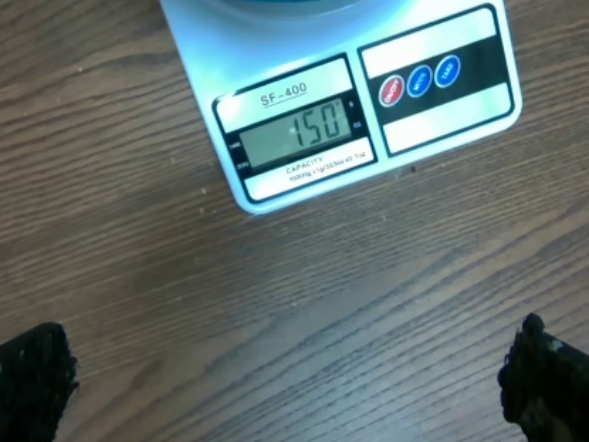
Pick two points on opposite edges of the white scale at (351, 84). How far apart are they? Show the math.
Real size ≈ 15.2 cm
Edges: (196, 95), (504, 10)
Apparent size = √((504 - 196)² + (95 - 10)²) = 320 px
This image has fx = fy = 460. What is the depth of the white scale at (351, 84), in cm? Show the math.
Distance = focal length × real size / apparent size = 460 × 15.2 / 320 = 21.9 cm
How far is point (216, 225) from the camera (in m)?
0.25
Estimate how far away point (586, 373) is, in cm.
7.4
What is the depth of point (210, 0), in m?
0.21
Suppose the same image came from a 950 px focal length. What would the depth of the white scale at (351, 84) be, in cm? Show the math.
Distance = focal length × real size / apparent size = 950 × 15.2 / 320 = 45.1 cm
